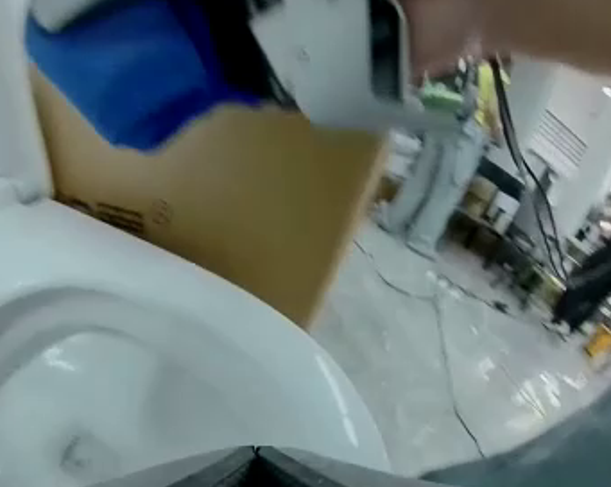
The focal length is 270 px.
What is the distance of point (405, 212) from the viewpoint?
228.5 centimetres

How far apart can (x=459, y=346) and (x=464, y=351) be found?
0.131 feet

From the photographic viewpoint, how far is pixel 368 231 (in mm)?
2194

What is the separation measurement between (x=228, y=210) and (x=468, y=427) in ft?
3.965

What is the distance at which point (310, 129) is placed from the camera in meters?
0.279

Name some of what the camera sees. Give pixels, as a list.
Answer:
- blue cloth (135,70)
- seat (280,350)

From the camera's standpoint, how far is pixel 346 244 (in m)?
0.343

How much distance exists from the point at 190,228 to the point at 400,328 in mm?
1202

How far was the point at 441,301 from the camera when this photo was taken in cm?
165.6

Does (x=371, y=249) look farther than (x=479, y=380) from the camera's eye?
Yes

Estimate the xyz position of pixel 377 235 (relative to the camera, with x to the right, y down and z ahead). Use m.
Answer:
(0.565, -0.073, 2.199)

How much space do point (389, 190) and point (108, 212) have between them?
7.997ft

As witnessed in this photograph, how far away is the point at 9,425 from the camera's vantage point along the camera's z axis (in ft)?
0.486

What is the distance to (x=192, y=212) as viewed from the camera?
1.048 ft

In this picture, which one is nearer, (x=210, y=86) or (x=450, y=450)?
(x=210, y=86)

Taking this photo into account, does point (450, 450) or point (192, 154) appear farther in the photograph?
point (450, 450)

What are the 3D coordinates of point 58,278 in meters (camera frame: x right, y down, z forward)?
(-0.245, 0.021, 0.203)

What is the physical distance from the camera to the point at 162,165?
0.297 meters
